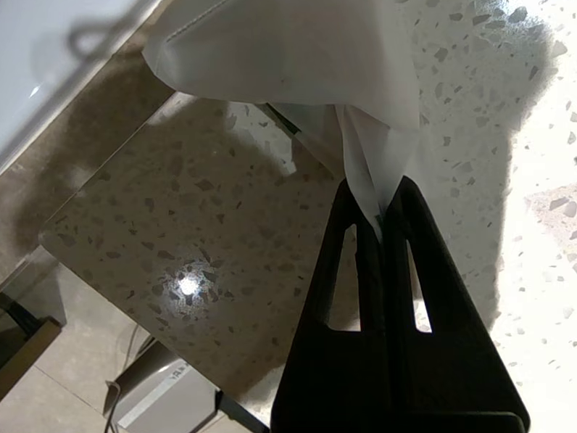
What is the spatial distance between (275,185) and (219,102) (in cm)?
2.8

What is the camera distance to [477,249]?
14.1 cm

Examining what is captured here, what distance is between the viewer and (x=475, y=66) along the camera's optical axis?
0.397 feet

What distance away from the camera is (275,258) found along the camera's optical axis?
5.78 inches

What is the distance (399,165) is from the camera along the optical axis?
0.398 ft

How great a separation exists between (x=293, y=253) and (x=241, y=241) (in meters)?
0.016

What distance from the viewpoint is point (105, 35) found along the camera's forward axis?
0.358 meters

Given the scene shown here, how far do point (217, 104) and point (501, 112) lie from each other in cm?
7.8

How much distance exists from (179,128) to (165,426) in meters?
1.007

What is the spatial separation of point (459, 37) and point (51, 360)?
1442mm

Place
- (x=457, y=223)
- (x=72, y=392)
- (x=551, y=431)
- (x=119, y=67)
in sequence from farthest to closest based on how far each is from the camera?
(x=72, y=392) > (x=119, y=67) > (x=551, y=431) > (x=457, y=223)

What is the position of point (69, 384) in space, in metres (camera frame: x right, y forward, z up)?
(-0.589, 1.349, -0.454)

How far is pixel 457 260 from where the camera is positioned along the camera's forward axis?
14.2 centimetres

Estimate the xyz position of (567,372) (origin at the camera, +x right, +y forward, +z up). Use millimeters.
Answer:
(97, 155, -54)

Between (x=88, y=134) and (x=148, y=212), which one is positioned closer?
(x=148, y=212)

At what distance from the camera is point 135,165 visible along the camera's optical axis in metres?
0.139

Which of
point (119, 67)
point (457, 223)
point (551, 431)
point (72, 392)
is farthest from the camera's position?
point (72, 392)

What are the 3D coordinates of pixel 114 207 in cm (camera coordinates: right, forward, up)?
(-5.1, 14.5, 0.3)

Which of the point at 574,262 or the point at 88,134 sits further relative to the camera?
the point at 88,134

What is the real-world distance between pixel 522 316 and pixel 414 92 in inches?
3.27

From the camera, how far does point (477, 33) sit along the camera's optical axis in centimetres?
11.8

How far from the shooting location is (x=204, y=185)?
14.0 cm

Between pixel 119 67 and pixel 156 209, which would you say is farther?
pixel 119 67
